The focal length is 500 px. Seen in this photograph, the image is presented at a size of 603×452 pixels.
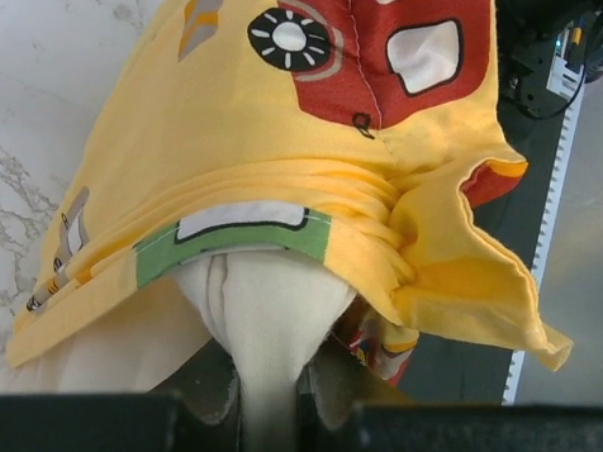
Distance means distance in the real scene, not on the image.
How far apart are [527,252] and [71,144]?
1.265 feet

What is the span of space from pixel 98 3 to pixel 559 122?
1.373 feet

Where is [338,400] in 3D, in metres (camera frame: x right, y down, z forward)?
(0.005, 0.025, 0.072)

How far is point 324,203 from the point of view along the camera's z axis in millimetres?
101

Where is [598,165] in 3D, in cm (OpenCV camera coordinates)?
(28.9, -5.9, 49.3)

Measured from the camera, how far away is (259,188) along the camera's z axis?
0.330 feet

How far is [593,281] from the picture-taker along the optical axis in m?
0.471

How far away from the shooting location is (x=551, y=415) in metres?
0.034

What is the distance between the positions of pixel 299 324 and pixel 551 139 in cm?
46.1

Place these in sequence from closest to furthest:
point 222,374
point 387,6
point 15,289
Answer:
1. point 222,374
2. point 387,6
3. point 15,289

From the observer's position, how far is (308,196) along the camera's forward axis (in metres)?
0.100

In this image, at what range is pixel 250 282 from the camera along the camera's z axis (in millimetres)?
95

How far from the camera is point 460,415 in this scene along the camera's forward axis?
0.035 meters

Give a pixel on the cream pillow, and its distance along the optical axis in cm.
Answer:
[264, 301], 9.4 cm

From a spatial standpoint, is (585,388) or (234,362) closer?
(234,362)

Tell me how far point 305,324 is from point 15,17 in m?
0.361

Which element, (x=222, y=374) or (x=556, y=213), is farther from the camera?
(x=556, y=213)

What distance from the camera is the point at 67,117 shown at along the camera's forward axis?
13.53 inches
